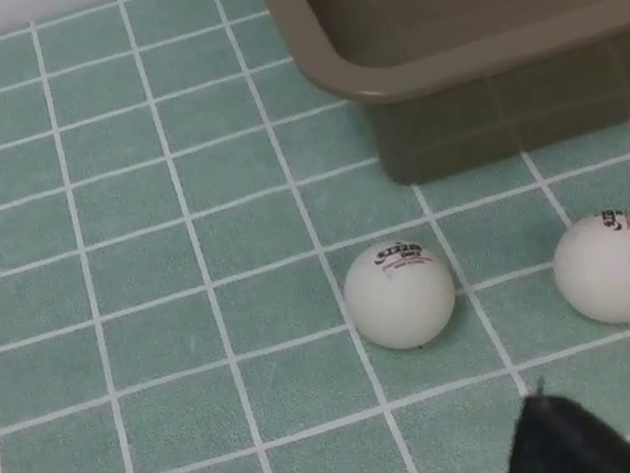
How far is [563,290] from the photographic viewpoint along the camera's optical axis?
43.1cm

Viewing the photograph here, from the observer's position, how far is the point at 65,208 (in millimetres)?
506

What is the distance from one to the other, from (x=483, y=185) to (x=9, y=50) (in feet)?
0.846

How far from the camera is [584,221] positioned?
16.75 inches

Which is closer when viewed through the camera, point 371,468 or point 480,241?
point 371,468

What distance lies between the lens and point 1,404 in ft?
1.453

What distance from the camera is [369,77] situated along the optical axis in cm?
40.7

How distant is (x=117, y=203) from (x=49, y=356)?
0.082 metres

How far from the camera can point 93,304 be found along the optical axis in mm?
470

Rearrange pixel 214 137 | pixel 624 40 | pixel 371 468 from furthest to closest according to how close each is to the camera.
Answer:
pixel 214 137
pixel 624 40
pixel 371 468

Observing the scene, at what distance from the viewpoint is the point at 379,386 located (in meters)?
0.431

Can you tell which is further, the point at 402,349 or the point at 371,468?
the point at 402,349

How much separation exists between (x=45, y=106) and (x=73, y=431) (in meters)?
0.186

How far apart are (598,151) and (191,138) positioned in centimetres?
17.8

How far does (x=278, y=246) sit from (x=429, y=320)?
85 millimetres

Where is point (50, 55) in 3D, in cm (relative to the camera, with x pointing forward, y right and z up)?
(57.5, -13.5, 9.3)

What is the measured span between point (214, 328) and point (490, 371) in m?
0.107

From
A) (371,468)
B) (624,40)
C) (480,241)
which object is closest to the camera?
(371,468)

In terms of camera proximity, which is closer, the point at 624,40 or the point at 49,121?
the point at 624,40

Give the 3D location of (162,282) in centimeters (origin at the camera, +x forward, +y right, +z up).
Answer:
(47.3, -6.3, -1.9)

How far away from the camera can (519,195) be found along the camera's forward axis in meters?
0.482

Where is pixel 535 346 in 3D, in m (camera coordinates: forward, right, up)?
(0.435, 0.080, -0.040)

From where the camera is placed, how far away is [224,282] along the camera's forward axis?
47.0cm
